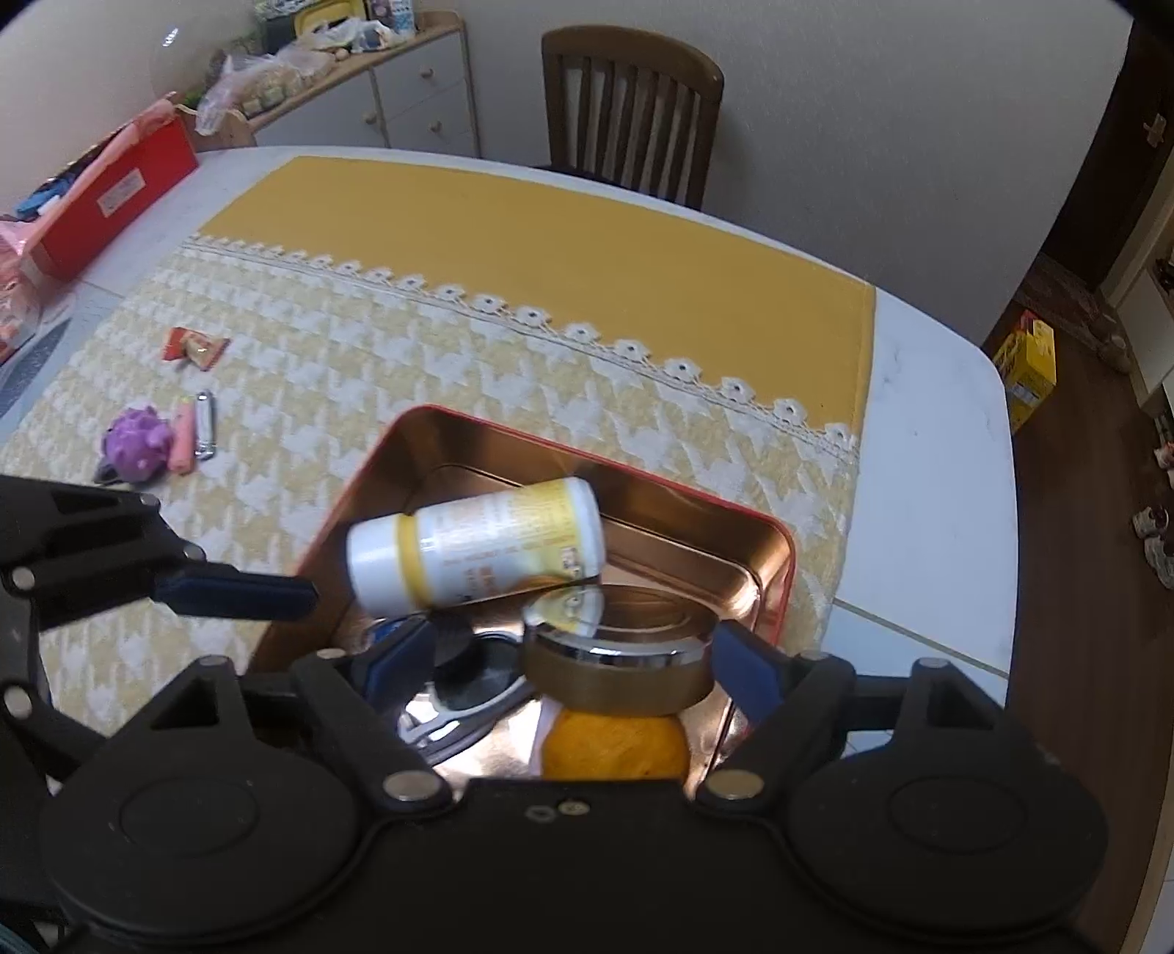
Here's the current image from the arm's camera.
Relative to the camera, the orange ball sits at a depth of 14.3 cm.
Relative to the camera, the box sits at a depth of 25.6 cm.
Relative to the camera, the purple toy sits at a depth of 26.2 cm.
Relative to the camera, the bottle sits at a depth of 21.2 cm.
Relative to the camera, the metal clipper sits at a depth of 30.3 cm.
Relative to the camera, the candy wrapper sits at a depth of 33.1 cm.
End to end, the bottle spans about 10.5 cm.
The wooden chair is at a depth of 86.7 cm.
